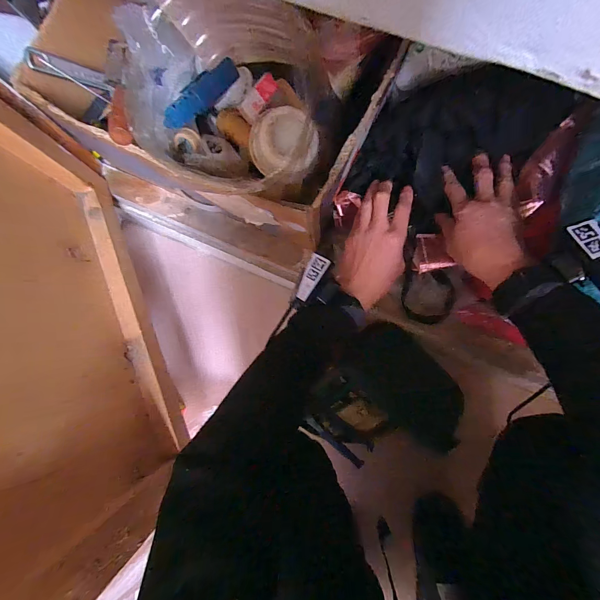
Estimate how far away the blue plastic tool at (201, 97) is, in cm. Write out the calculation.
Opposite edges: (166, 127), (233, 61)
True span across the line of sight ≈ 13.3 cm
Span in pixels = √((233 - 166)² + (127 - 61)²) = 94 px
Focal length ≈ 300 px
Distance from the camera = focal length · true span / span in pixels = 300 · 13.3 / 94 = 42.4 cm
